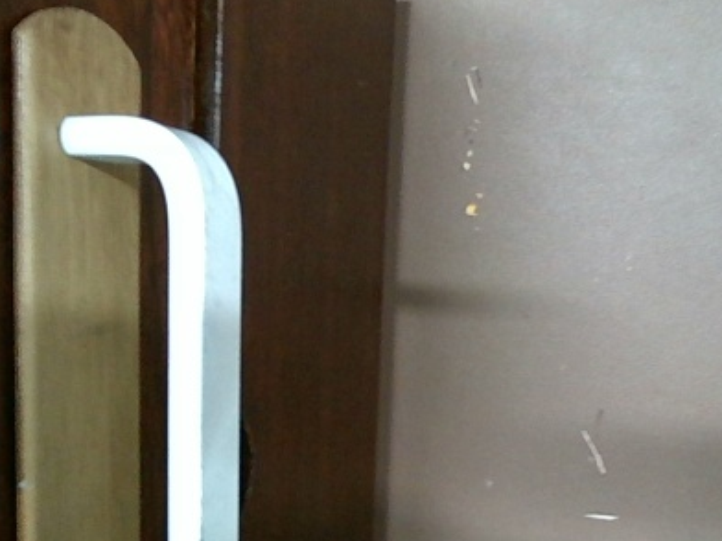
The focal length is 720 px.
If you measured from the camera, would the surface at (245, 291) or the surface at (319, 142) be closer?

surface at (245, 291)

Which is nearest the camera out of the surface at (625, 46) and the surface at (275, 164)?

surface at (275, 164)

Estimate the distance between the camera and the surface at (656, 534). Give it in inches. Round it. Number only.

9

